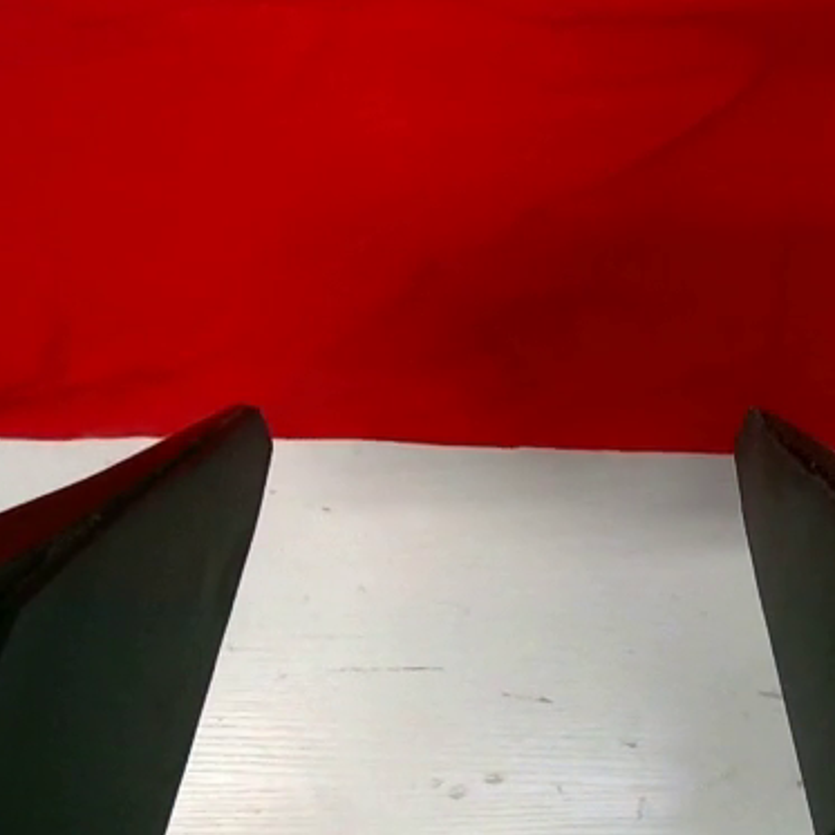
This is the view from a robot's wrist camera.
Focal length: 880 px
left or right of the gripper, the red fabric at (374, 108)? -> Left.
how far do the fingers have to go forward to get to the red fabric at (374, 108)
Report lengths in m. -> 0.089 m.
